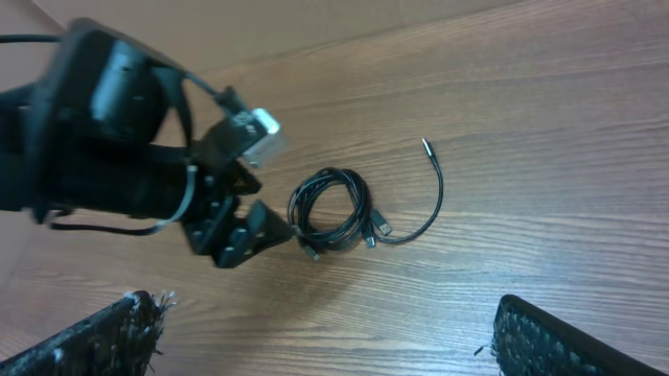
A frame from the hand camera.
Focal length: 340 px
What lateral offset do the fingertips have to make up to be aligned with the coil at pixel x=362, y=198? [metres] right 0.040 m
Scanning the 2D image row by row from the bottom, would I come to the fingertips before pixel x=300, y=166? yes
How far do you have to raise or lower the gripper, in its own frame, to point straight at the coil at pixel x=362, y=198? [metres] down 0.142 m
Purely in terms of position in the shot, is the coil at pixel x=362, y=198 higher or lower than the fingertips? higher
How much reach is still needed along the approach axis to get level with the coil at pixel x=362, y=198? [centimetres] around 35.4 cm
